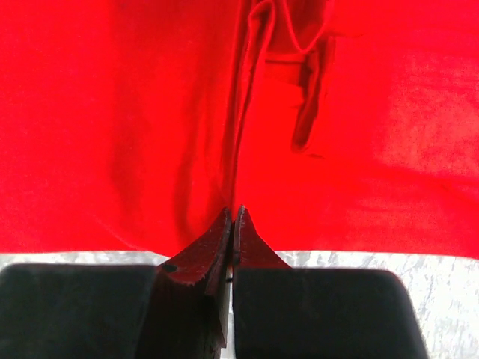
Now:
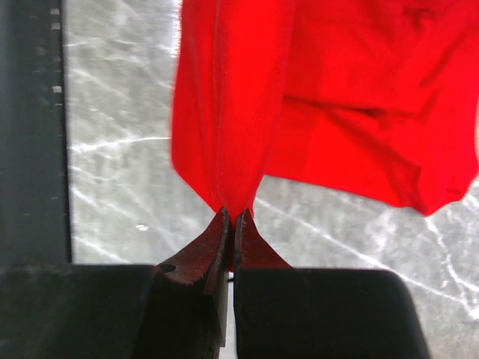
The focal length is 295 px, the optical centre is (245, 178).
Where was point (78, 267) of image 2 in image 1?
on the gripper
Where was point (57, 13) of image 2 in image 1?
out of view
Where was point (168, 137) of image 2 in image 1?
out of view
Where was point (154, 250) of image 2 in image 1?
out of view
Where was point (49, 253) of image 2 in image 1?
out of view
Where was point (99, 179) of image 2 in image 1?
out of view
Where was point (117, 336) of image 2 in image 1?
on the gripper
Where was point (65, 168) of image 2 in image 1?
out of view
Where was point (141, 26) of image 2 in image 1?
out of view
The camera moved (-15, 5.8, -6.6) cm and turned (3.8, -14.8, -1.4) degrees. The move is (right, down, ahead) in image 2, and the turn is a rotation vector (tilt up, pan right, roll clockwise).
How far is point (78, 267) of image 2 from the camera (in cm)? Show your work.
Match in image 1: it moves with the camera, so can't triangulate
Depth by eye ≈ 3.4 cm
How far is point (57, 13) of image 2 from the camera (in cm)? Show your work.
Match in image 1: out of view, so can't triangulate
Depth by eye ≈ 24.8 cm
